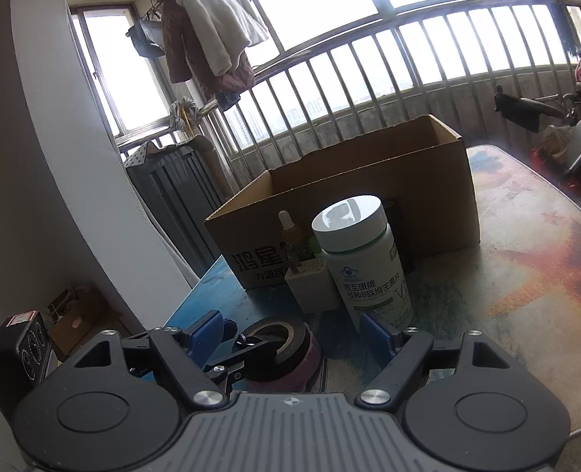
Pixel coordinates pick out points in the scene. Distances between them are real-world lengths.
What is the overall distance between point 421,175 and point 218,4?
1.468 m

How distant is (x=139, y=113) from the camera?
171.5 cm

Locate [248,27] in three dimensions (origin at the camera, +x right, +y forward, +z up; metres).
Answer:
(-0.220, 1.209, 1.104)

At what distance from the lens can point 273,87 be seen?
164.9 cm

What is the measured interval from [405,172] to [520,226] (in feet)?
0.493

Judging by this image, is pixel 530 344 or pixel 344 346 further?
pixel 344 346

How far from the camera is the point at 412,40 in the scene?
1.152 meters

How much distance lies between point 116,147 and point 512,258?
1.212 metres

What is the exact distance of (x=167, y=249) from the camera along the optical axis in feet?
3.524

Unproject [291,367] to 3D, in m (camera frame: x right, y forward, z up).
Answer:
(0.000, 0.187, -0.092)

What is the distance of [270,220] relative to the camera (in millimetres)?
315

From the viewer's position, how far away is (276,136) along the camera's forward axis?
1842 mm

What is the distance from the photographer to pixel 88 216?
2.561ft

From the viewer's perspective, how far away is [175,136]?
6.108 ft

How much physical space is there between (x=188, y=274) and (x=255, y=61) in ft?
4.575

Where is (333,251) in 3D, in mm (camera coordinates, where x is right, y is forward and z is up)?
(27, 181, -10)

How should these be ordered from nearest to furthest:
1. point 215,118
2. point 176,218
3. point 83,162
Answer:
point 83,162 → point 176,218 → point 215,118

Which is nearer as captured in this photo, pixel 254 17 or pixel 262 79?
pixel 254 17

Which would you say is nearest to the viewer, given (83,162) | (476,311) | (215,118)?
(476,311)

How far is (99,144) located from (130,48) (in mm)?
1419

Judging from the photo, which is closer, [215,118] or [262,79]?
[262,79]

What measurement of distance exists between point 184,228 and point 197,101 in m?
1.214

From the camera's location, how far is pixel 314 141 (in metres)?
1.743
